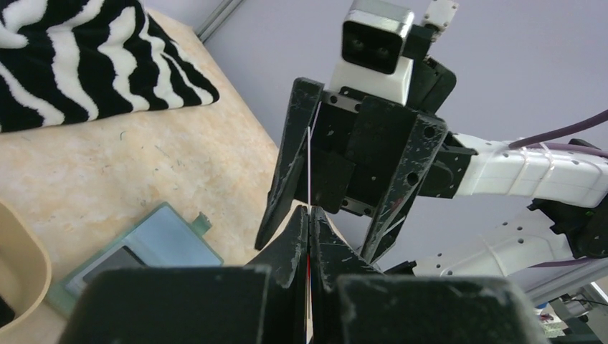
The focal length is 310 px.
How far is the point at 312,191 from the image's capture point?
0.839 ft

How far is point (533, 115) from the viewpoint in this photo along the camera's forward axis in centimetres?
65.3

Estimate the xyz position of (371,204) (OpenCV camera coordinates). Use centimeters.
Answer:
(5.0, 2.6, 25.0)

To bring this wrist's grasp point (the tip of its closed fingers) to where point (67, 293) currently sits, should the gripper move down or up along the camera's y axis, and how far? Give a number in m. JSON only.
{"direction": "down", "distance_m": 0.072}

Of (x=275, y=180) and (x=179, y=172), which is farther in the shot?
(x=179, y=172)

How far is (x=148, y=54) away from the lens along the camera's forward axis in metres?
0.493

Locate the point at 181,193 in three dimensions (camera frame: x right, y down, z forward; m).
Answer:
(-0.167, 0.029, 0.405)

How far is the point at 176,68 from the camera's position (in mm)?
549

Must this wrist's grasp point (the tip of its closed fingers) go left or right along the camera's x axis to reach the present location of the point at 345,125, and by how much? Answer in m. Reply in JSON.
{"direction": "right", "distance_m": 0.027}

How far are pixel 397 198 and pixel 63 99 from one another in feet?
1.132

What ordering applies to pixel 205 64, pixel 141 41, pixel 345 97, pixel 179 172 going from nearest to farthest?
1. pixel 345 97
2. pixel 179 172
3. pixel 141 41
4. pixel 205 64

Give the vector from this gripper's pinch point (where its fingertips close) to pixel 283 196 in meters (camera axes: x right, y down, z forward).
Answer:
(-0.017, -0.003, 0.057)

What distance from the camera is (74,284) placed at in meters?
0.234

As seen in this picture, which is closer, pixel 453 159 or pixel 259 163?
pixel 453 159

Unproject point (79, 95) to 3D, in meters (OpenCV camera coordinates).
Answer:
(-0.254, -0.084, 0.338)

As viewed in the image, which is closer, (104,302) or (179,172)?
(104,302)

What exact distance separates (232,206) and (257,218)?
0.179 ft

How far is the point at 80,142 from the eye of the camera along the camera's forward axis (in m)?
0.329

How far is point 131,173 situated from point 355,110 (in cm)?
27.9

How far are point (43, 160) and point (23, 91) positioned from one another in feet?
0.218

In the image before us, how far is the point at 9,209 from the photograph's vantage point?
7.92 inches

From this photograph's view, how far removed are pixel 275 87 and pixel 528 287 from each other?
77.8 centimetres

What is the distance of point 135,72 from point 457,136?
0.438 meters

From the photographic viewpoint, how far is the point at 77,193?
29.3 cm

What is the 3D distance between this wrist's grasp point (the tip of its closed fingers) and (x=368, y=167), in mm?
102

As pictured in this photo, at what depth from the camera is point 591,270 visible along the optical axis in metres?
0.655

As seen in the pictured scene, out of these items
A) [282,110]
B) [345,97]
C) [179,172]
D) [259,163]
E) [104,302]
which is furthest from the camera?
[282,110]
